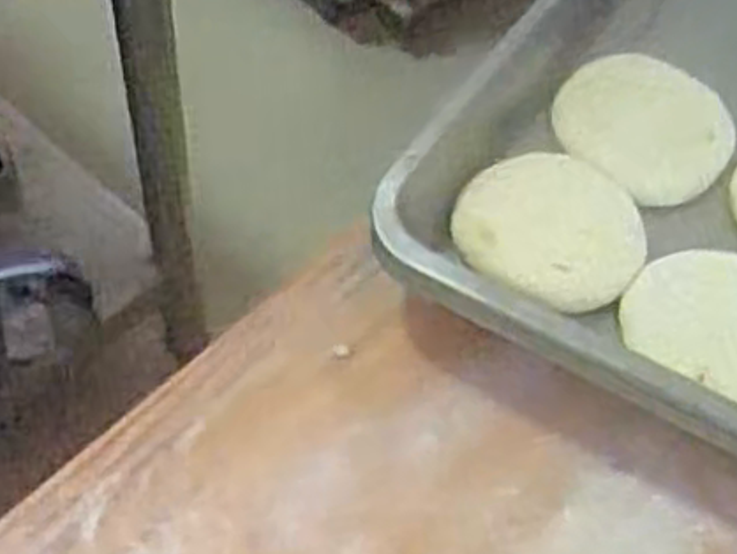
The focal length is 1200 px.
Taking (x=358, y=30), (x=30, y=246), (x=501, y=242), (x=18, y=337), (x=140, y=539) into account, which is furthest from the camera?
(x=358, y=30)

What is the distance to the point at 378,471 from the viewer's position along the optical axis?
0.53 meters

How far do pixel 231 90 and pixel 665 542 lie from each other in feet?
5.25

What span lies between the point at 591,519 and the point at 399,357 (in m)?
0.12

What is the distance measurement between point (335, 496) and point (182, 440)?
0.240ft

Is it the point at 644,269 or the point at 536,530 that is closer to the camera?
the point at 536,530

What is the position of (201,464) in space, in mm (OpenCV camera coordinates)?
(-73, 83, 531)

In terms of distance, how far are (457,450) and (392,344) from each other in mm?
62

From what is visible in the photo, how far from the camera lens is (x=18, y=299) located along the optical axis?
1193 millimetres

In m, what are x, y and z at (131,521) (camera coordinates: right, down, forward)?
(-0.100, 0.103, 0.513)

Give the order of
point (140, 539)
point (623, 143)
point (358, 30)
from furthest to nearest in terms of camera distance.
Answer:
point (358, 30) → point (623, 143) → point (140, 539)

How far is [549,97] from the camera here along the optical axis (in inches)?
25.69

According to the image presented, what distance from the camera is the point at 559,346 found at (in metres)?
0.50

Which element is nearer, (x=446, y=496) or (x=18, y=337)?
(x=446, y=496)

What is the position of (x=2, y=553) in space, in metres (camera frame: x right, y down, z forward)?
(-0.149, 0.113, 0.498)

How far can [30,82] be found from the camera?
1535 millimetres

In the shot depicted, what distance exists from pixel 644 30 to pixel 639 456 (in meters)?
0.30

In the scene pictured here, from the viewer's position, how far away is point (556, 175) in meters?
0.61

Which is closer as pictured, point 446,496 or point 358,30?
point 446,496

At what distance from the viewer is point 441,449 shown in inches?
21.15

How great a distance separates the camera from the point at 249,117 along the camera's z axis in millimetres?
2041

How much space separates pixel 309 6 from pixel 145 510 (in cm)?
146.9

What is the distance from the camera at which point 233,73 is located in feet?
6.50
